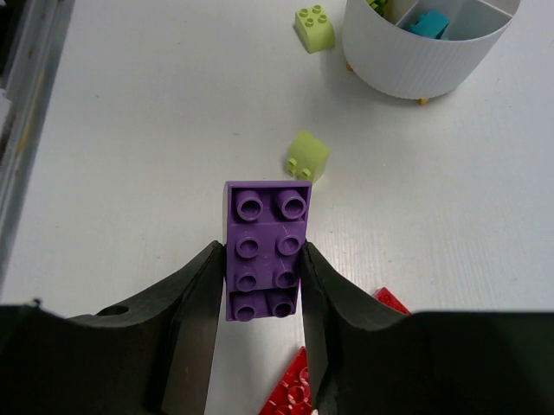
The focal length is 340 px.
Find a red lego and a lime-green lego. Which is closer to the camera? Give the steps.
Red lego: at (291, 398), depth ≈ 24.9 cm
Lime-green lego: at (312, 23), depth ≈ 37.6 cm
Depths: 24.9 < 37.6
Answer: red lego
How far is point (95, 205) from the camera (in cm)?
32.2
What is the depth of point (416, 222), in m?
0.319
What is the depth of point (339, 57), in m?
0.388
